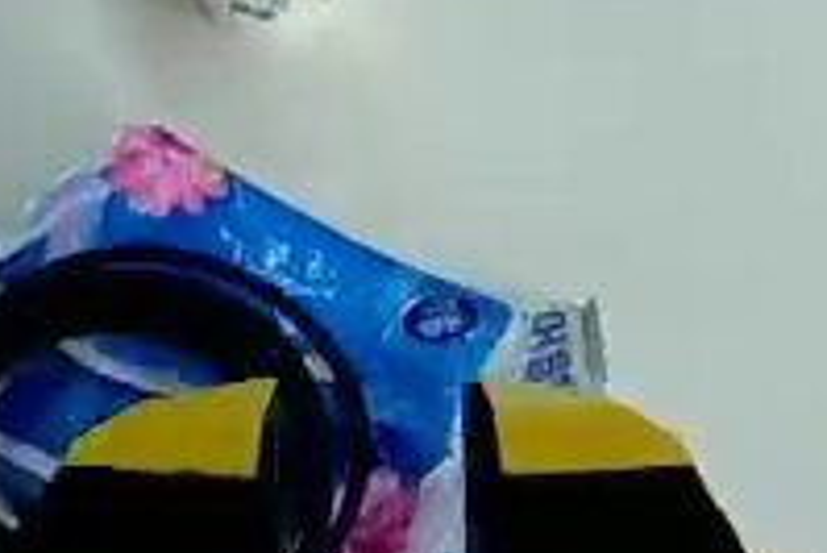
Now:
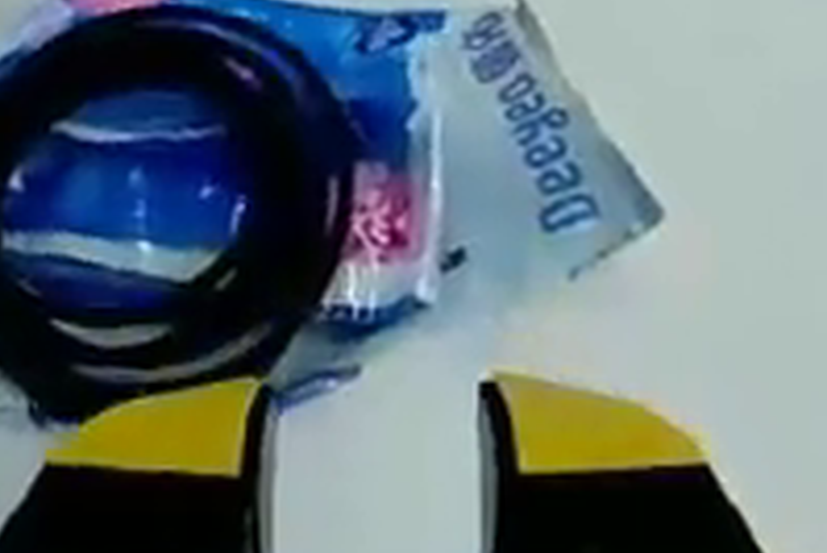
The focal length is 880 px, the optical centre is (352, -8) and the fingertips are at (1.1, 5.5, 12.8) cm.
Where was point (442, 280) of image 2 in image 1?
out of view
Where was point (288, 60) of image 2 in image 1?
[319, 348]
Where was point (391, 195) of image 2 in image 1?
[393, 510]
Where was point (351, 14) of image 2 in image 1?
[409, 272]
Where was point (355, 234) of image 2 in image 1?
[349, 540]
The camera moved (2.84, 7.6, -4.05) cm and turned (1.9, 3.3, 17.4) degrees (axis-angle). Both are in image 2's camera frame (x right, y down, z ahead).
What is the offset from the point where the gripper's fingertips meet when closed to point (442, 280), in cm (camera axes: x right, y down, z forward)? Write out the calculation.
Same point in image 1: out of view, so can't triangulate
Estimated depth ≈ 21.5 cm
Right of the camera ≈ 2.3 cm
Down from the camera ≈ 7.3 cm
From the fingertips = (right, down, depth) - fingertips = (2.3, 7.3, 21.5) - (1.1, 5.5, 12.8) = (1.2, 1.8, 8.7) cm
Between the fingers? no
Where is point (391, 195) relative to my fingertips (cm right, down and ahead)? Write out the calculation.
Same point in image 1: (393, 510)
Lens distortion: too large to triangulate
Estimated depth ≈ 22.0 cm
Right of the camera = (x - centre x) × depth / focal length = (391 - 352) × 22.0 / 880 = 1.0 cm
Down from the camera = (y - centre y) × depth / focal length = (195 - (-8)) × 22.0 / 880 = 5.1 cm
From the fingertips = (right, down, depth) - fingertips = (1.0, 5.1, 22.0) - (1.1, 5.5, 12.8) = (-0.1, -0.4, 9.2) cm
Between the fingers? no
